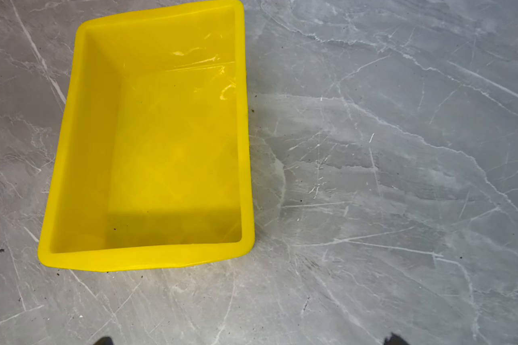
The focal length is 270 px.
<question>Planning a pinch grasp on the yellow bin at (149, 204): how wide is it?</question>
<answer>17 centimeters</answer>
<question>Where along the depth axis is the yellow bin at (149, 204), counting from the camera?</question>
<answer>30 centimeters</answer>
